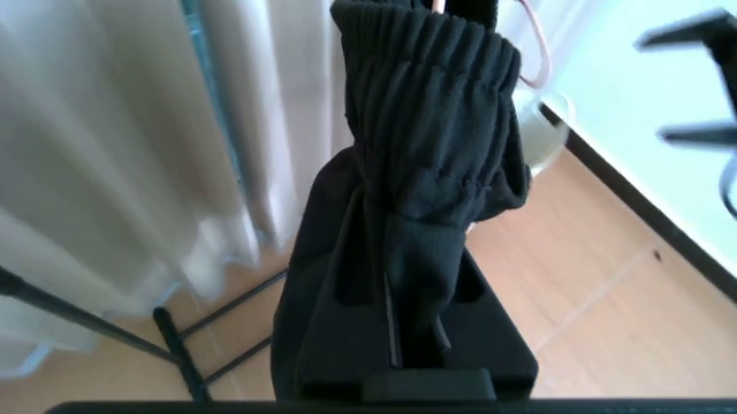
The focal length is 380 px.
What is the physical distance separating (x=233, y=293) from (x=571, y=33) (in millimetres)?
1540

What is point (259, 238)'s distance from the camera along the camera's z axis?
1.306 metres

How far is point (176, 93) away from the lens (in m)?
0.634

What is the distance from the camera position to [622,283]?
4.683ft

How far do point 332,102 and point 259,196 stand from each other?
0.330m

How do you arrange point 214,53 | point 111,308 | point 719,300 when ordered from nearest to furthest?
1. point 214,53
2. point 111,308
3. point 719,300

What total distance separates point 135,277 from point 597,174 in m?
1.856

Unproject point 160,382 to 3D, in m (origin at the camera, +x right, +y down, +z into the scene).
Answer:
(-0.621, 0.530, 1.141)

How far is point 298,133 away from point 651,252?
4.864 feet

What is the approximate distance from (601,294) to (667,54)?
869 millimetres

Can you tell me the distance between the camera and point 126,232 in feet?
2.882

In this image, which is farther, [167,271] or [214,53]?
[167,271]

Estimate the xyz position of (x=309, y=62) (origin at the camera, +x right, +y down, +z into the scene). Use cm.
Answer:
(-11.2, -29.7, 76.4)

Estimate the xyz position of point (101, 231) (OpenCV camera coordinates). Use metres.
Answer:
(-0.573, 0.050, 0.818)

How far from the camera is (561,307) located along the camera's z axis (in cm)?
135.7

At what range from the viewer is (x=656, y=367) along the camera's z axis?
4.167ft

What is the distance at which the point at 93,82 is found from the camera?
54.3cm

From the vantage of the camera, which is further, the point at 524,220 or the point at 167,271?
the point at 524,220

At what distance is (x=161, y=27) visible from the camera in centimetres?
52.4

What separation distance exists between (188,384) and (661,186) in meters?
1.870

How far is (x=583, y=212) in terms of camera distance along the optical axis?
1.595 metres

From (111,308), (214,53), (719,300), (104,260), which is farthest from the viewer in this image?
(719,300)

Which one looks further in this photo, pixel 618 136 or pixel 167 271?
pixel 618 136
